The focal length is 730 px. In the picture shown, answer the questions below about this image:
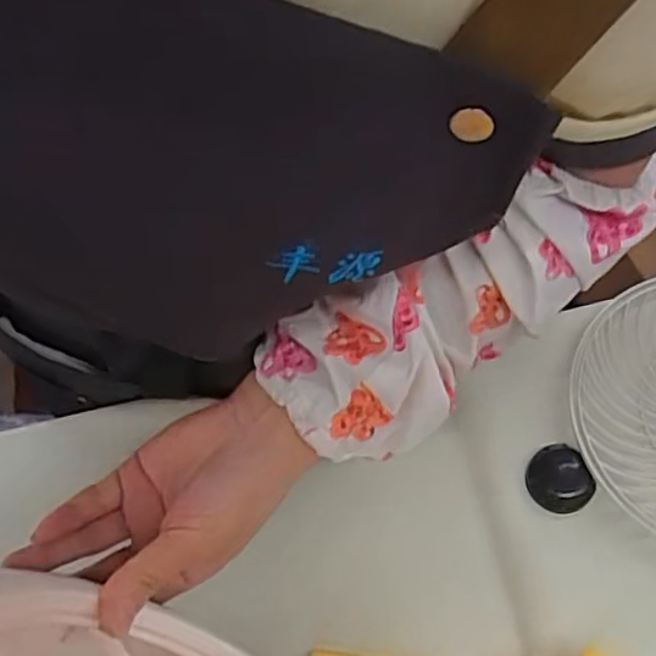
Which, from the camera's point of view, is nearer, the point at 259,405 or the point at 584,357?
the point at 259,405

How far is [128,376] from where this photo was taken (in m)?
0.428

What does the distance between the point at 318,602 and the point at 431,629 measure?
6.8 cm

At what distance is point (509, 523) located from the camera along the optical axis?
0.400m

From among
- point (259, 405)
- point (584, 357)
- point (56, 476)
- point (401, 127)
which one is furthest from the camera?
point (56, 476)

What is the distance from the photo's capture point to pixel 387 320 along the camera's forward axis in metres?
0.301

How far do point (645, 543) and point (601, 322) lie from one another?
0.136 m

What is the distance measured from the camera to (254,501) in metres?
0.325

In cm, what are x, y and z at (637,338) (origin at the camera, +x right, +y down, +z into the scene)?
(19.2, 0.6, 43.8)

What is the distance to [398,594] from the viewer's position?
1.331 feet

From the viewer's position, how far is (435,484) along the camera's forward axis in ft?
1.385

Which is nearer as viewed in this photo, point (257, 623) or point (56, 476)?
point (257, 623)

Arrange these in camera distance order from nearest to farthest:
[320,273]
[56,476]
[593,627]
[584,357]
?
[320,273]
[593,627]
[584,357]
[56,476]

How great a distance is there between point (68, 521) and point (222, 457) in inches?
3.07

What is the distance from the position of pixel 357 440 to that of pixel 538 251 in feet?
0.372

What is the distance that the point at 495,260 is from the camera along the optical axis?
302 mm

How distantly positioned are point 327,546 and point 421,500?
0.063m

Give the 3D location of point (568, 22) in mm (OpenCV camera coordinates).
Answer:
(64, -79, 198)

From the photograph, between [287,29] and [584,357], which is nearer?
[287,29]

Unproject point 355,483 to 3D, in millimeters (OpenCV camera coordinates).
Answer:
(17, 96, 438)

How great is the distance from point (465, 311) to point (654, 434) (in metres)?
0.181

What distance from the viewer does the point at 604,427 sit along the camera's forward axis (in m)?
0.406

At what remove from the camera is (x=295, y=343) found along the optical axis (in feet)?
1.076
